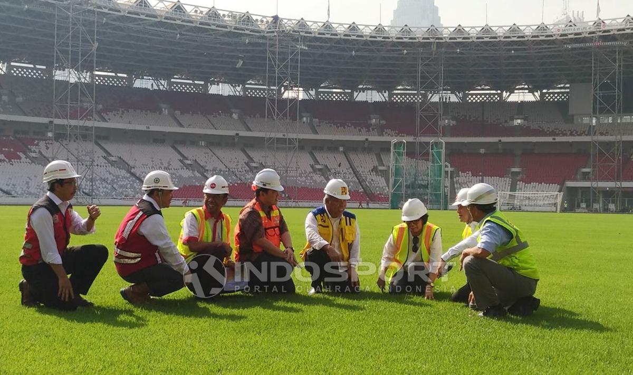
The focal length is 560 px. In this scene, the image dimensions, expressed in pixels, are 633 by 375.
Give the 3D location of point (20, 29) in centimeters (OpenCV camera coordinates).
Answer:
(-2246, -1194, 4209)

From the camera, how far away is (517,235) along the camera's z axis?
5543 millimetres

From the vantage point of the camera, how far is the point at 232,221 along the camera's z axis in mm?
23266

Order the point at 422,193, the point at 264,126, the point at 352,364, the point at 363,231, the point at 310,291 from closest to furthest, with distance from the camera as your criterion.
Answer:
1. the point at 352,364
2. the point at 310,291
3. the point at 363,231
4. the point at 422,193
5. the point at 264,126

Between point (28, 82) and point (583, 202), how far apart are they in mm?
51192

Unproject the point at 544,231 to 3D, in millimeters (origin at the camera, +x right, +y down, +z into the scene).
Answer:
(8388, 1619, 20406)

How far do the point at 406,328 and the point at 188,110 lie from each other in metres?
53.0

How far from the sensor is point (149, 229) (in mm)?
5570

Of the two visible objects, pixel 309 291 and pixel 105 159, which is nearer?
pixel 309 291

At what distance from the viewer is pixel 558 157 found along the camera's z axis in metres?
54.4

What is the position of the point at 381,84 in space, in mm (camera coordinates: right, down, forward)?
(6749, -10629, 57500)

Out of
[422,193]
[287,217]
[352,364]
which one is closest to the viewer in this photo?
[352,364]

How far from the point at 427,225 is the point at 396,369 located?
338cm

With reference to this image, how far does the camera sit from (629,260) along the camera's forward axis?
11461 mm

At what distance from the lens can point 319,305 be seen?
6086mm

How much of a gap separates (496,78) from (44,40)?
40.2m

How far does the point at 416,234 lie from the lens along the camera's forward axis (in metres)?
6.99

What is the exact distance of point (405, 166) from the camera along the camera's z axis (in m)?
45.1

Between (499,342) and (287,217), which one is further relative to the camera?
(287,217)

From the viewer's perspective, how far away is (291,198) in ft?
156

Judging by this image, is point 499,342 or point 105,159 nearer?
point 499,342

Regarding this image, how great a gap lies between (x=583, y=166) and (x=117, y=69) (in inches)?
1754

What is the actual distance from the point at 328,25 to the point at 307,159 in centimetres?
1522
